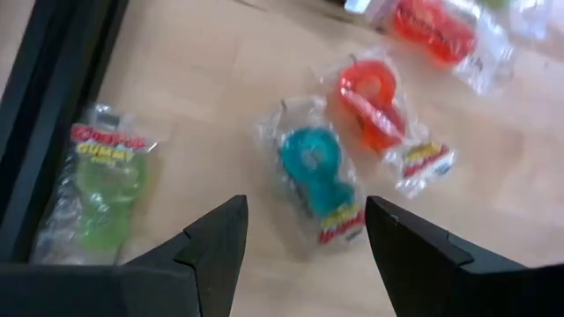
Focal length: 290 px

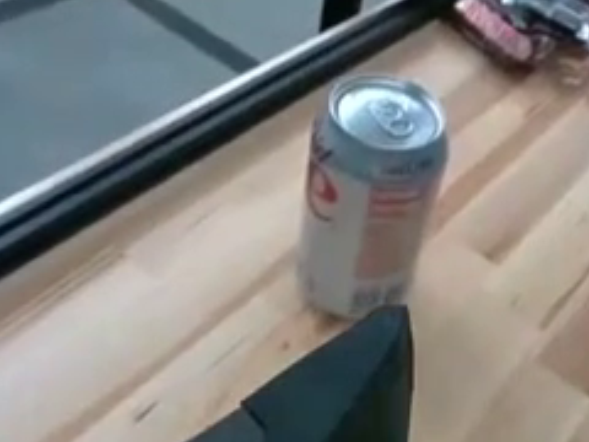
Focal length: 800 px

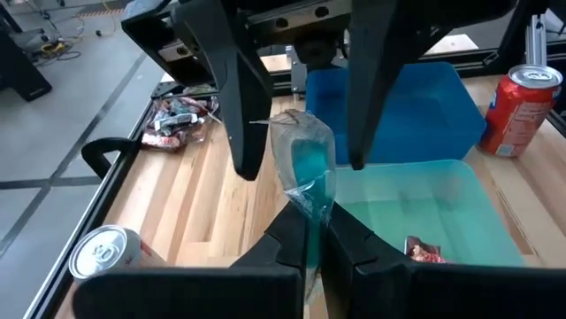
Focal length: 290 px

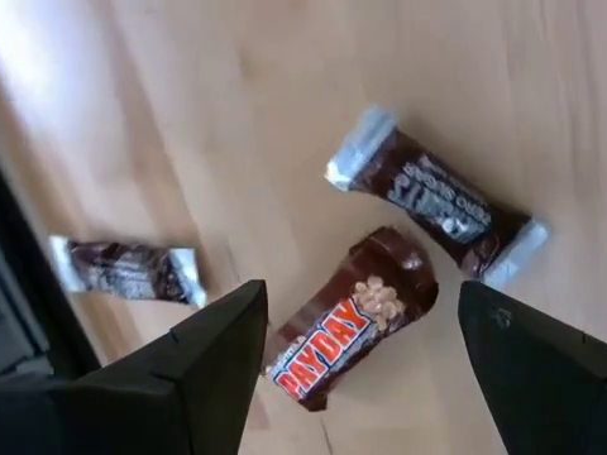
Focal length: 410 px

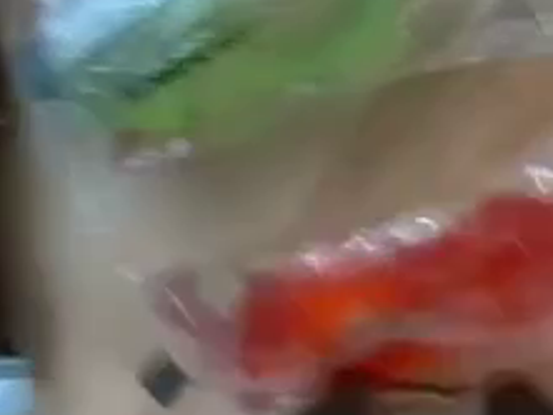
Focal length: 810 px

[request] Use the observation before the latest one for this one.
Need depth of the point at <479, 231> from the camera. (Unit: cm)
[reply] Around 13.7 cm
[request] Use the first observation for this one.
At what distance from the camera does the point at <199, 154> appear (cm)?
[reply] Around 12.9 cm
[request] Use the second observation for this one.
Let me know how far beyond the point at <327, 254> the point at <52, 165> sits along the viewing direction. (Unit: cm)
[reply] Around 135.8 cm
